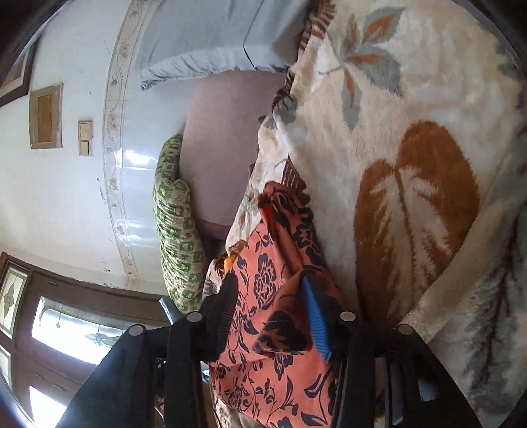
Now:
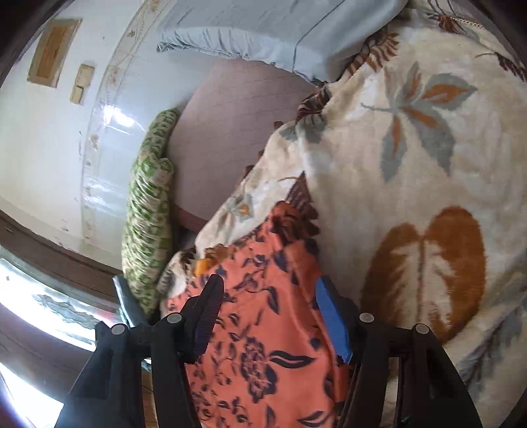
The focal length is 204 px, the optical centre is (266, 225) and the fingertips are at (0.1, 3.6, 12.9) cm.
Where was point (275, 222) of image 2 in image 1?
[265, 200]
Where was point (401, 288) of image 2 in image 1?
[388, 225]
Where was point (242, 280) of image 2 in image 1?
[257, 263]
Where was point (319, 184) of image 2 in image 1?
[298, 155]
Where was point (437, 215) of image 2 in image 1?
[403, 139]
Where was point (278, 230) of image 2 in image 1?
[270, 206]
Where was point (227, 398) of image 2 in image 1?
[261, 383]
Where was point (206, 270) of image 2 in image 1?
[231, 265]
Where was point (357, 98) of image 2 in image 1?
[315, 69]
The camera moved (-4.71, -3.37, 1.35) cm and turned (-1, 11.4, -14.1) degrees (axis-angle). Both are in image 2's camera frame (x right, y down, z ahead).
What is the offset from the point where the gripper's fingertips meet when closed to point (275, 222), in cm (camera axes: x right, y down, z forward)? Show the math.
Same point in image 1: (265, 200)
Lens distortion: small
Without the rotation = (265, 200) rotated by (1, -11.4, 14.1) degrees = (231, 191)
Parallax in x = 231 - 275 = -44 px
Pixels from centre = 231 - 266 = -35 px
Depth = (focal length * move right - pixels from centre * move ahead) / parallax = (204 * (-4.71) - (-35) * 1.35) / (-44) = (-960.84 - (-47.25)) / (-44) = -913.59 / (-44) = 20.8 cm
Right of the camera = (x - centre x) * depth / focal length = (275 - 266) * 20.8 / 204 = 0.9 cm
Down from the camera = (y - centre y) * depth / focal length = (222 - 225) * 20.8 / 204 = -0.3 cm
From the fingertips = (right, down, depth) - fingertips = (0.9, -0.3, 20.8) - (0.1, 3.6, 12.9) = (0.8, -3.9, 7.9) cm
Between the fingers? no
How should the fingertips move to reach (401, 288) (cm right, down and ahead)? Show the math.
Same point in image 1: (388, 225)
Lens distortion: too large to triangulate
Estimated depth ~ 12.7 cm
Right of the camera ~ 10.4 cm
Down from the camera ~ 4.9 cm
From the fingertips = (right, down, depth) - fingertips = (10.4, 4.9, 12.7) - (0.1, 3.6, 12.9) = (10.3, 1.3, -0.2) cm
Between the fingers? no
